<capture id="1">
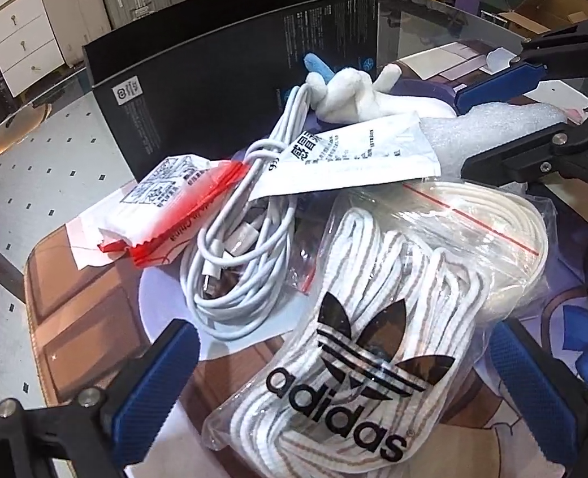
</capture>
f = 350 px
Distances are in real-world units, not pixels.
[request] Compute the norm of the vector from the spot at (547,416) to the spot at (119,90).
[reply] 19.2 cm
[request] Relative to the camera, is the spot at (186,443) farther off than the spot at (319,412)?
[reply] yes
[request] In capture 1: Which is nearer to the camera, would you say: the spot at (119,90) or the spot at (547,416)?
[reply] the spot at (547,416)
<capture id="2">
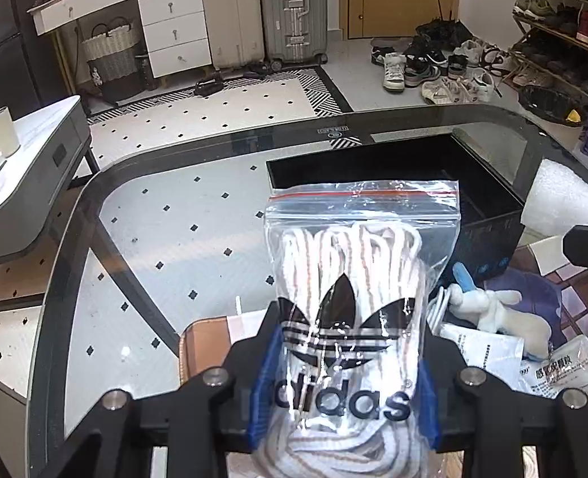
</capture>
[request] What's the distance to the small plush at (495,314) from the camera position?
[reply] 20.7 cm
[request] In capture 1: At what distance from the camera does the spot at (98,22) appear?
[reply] 129.0 cm
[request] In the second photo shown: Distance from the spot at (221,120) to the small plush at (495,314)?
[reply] 138.1 cm
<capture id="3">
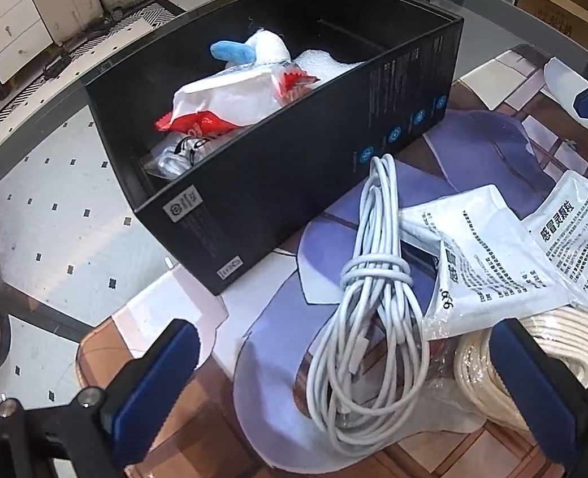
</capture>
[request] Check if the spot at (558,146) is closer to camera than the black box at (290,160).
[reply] no
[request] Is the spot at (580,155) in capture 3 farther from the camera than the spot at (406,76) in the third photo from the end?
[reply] no
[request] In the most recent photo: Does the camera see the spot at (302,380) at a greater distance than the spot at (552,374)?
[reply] yes
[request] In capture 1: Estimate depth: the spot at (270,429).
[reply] 8.8 cm
